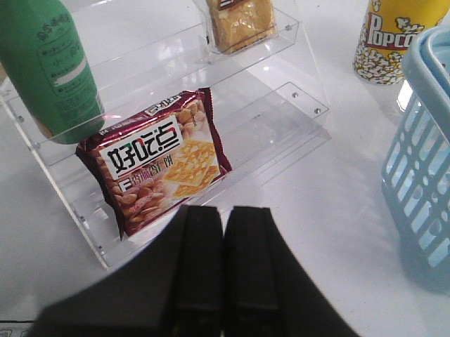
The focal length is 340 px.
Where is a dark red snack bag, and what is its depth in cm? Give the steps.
Position in the image: (157, 158)
Edge pixels: (102, 190), (215, 128)
Span in pixels = sqrt((215 - 102)^2 + (190 - 128)^2) = 129 px
Real span ≈ 13.6 cm
Depth = focal length * real span / span in pixels = 340 * 13.6 / 129 = 35.8 cm
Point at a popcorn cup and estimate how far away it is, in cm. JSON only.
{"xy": [392, 21], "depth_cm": 48.2}
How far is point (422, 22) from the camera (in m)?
0.47
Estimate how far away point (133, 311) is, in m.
0.06
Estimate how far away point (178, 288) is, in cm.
7.4
